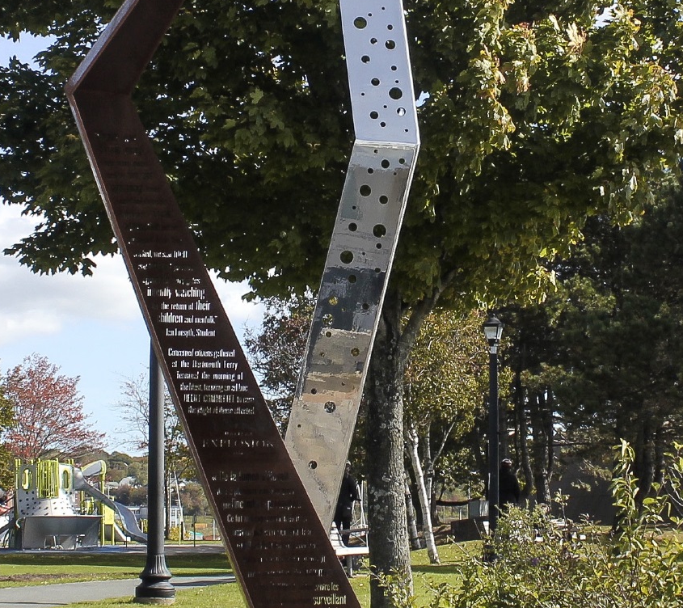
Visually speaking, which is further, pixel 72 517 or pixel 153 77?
pixel 72 517

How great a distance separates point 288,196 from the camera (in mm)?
12587

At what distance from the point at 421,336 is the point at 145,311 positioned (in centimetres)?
2578

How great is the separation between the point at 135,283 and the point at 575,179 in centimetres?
760

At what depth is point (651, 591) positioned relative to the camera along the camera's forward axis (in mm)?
8151

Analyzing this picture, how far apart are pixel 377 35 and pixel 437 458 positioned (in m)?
34.9

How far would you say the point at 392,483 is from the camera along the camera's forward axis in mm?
12664

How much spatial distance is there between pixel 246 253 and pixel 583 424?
24.0 meters

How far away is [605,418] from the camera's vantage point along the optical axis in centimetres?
3287

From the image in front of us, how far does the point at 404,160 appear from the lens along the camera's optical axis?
5318mm

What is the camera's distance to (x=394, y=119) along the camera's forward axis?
209 inches

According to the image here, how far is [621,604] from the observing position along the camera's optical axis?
8026mm

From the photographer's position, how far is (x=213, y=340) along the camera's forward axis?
5118 mm

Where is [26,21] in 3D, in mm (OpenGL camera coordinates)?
(-2739, 2479, -13359)

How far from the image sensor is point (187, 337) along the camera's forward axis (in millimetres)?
5108

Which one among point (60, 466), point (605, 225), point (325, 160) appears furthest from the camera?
point (60, 466)

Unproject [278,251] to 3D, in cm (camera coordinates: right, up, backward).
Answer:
(-52, 45, -1257)

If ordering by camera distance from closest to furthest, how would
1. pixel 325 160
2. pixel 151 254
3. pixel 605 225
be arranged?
1. pixel 151 254
2. pixel 325 160
3. pixel 605 225

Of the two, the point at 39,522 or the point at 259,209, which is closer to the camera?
the point at 259,209

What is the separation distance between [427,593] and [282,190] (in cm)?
525

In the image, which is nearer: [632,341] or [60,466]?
[632,341]

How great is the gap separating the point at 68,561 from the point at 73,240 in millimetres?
17509

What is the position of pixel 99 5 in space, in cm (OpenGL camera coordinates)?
(-189, 236, -1195)
